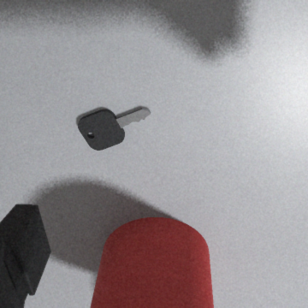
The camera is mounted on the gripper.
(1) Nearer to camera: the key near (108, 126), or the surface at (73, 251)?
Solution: the key near (108, 126)
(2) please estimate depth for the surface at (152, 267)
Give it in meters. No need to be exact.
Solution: 0.22 m
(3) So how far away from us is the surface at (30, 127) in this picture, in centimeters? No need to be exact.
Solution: 22 cm
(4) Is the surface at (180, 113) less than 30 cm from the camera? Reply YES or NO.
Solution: YES
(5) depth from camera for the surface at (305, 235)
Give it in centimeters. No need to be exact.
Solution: 26 cm
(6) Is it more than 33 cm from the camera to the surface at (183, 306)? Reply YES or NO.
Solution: NO
